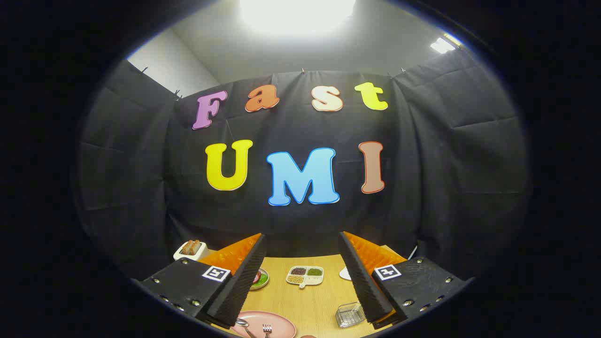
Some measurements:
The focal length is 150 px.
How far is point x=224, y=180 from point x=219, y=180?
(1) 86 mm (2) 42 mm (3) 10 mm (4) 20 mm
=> (4) 20 mm
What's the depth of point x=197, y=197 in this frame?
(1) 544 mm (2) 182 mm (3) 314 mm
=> (1) 544 mm
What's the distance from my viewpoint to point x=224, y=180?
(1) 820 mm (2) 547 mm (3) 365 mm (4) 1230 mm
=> (2) 547 mm
